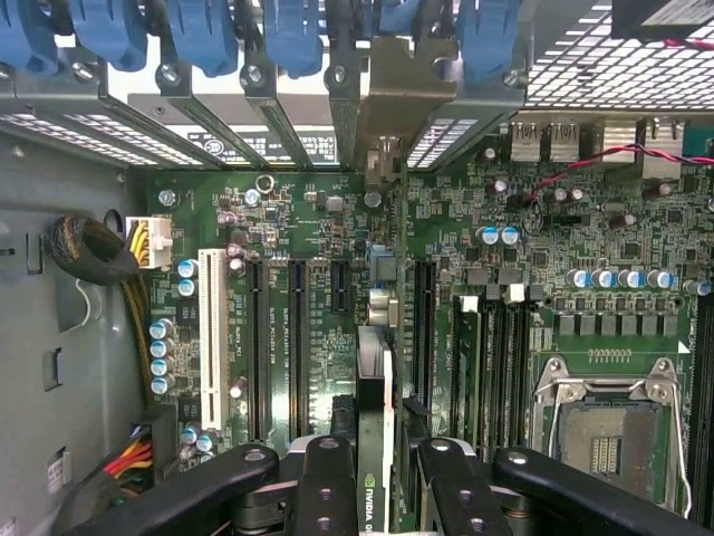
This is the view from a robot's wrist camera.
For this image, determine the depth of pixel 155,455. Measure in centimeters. 19.9 centimeters
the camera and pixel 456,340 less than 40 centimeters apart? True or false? True
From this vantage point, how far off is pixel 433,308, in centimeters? 21.6 centimeters
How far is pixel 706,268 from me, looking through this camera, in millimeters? 217 millimeters
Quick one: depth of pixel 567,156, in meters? 0.199 meters
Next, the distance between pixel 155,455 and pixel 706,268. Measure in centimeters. 28.1 centimeters
